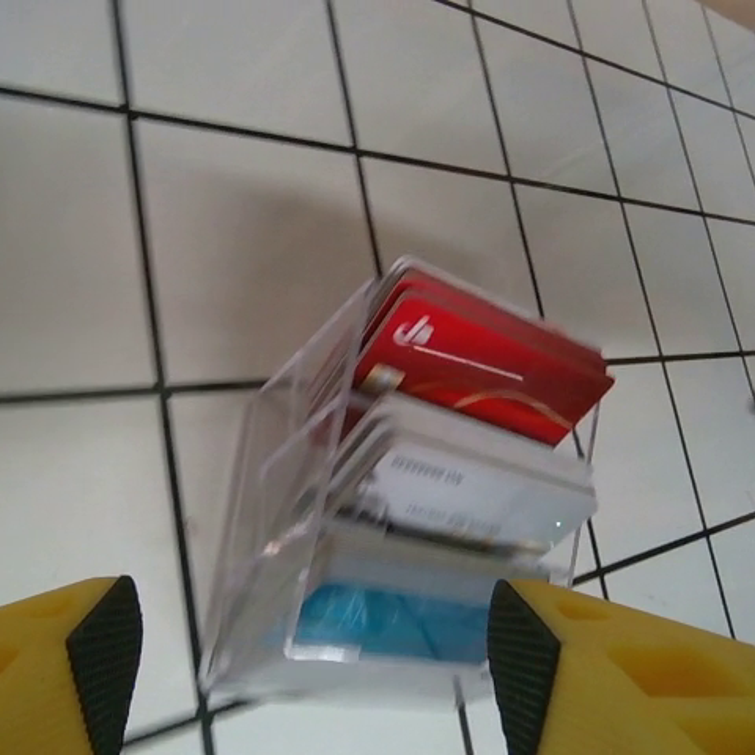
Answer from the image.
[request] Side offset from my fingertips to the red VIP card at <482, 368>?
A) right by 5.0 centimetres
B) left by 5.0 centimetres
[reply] A
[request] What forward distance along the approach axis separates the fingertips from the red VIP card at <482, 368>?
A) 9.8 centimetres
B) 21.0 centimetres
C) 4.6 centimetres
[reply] A
